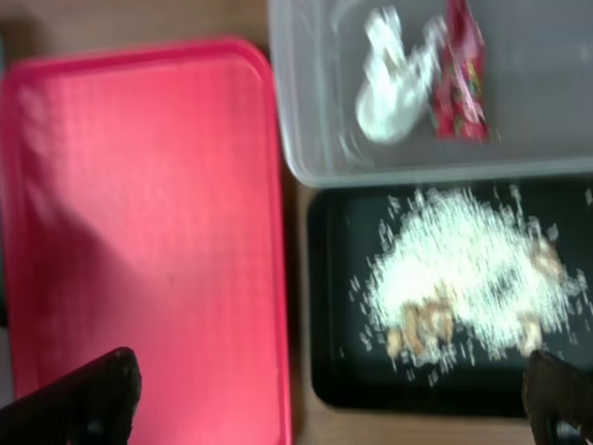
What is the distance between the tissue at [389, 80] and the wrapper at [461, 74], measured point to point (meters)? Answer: 0.059 metres
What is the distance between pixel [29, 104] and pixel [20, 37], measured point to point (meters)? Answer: 0.070 metres
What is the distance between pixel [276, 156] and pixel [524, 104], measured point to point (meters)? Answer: 0.210 metres
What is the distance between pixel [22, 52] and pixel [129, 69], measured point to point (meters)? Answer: 0.129 metres
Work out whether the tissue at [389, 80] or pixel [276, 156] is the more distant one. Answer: Pixel [276, 156]
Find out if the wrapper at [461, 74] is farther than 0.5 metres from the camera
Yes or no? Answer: No
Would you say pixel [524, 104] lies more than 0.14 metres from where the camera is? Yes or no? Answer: Yes
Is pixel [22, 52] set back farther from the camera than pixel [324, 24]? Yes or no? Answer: Yes
